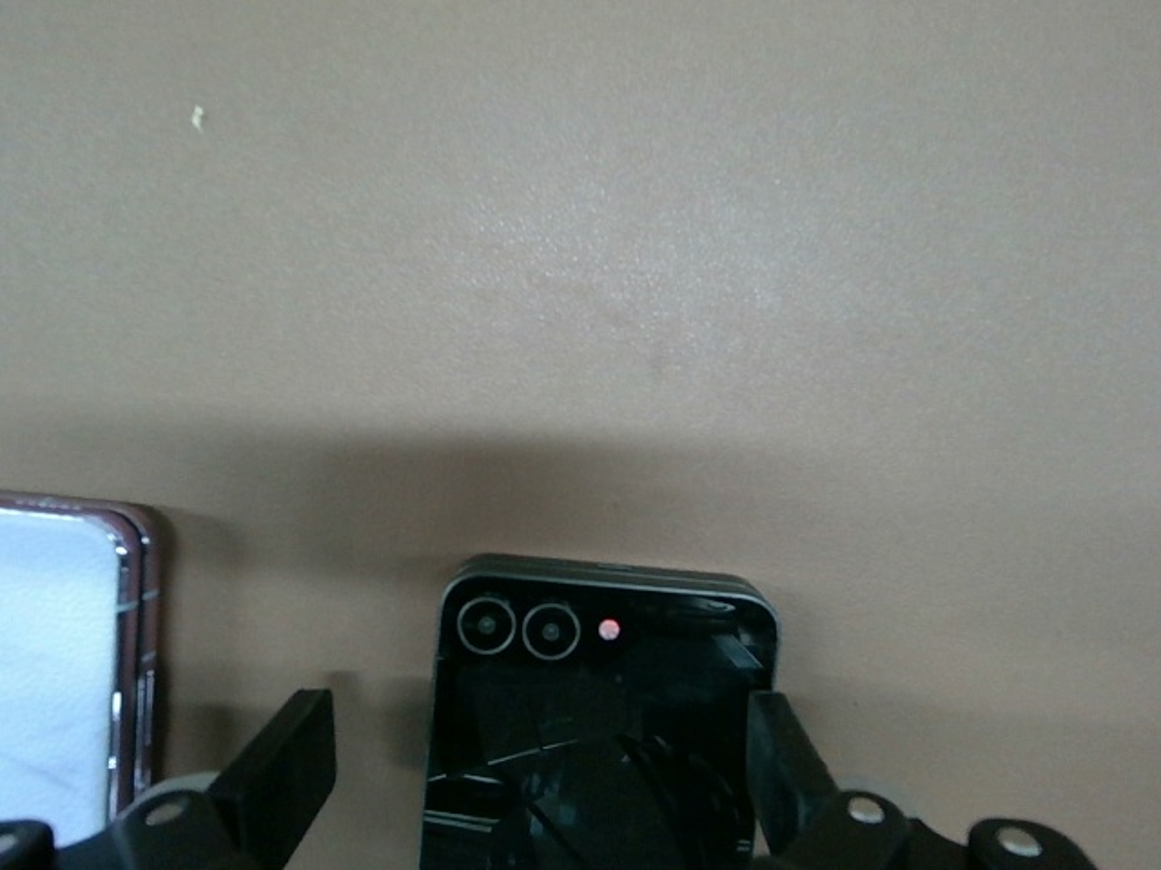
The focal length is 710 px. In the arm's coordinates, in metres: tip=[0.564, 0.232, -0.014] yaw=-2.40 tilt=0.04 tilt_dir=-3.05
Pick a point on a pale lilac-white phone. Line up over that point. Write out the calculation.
Pale lilac-white phone: at (64, 664)
Spot straight below the gripper: (542, 708)
Error right in the image ≈ -0.092 m
Error up in the image ≈ 0.024 m
Image right, in the arm's axes = (cos(yaw), sin(yaw)) = (cos(-2.40), sin(-2.40)) = (-0.737, -0.675)
Image up, in the arm's axes = (-sin(yaw), cos(yaw)) = (0.675, -0.737)
Move = error right * image right + error up * image up = -0.092 * (-0.737, -0.675) + 0.024 * (0.675, -0.737) = (0.084, 0.044) m
Target = tip + move = (0.564, 0.232) + (0.084, 0.044) = (0.648, 0.276) m
Length of the move = sqrt(0.084^2 + 0.044^2) = 0.095 m
Already lined up (within 0.02 m)? 0.095 >= 0.02, so no
